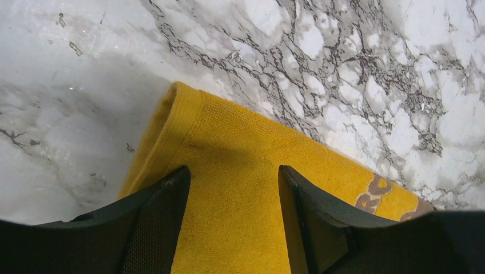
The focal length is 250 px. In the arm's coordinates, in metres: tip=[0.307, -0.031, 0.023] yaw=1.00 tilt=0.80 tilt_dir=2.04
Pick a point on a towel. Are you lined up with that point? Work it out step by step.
Towel: pixel (207, 135)
Where the gripper would land, going straight down: (225, 166)
Error right in the picture ≈ -0.013 m
Error up in the picture ≈ 0.022 m
Picture right, in the arm's axes = (cos(yaw), sin(yaw)) = (cos(1.00), sin(1.00)) = (0.540, 0.841)
Picture up, in the arm's axes = (-sin(yaw), cos(yaw)) = (-0.841, 0.540)
Move = error right × picture right + error up × picture up = -0.013 × (0.540, 0.841) + 0.022 × (-0.841, 0.540) = (-0.026, 0.001) m
Target = tip + move = (0.307, -0.031) + (-0.026, 0.001) = (0.281, -0.030) m
Distance to move = √((-0.026)² + 0.001²) = 0.026 m
Lined up (within 0.02 m)? 0.026 ≥ 0.02, so no
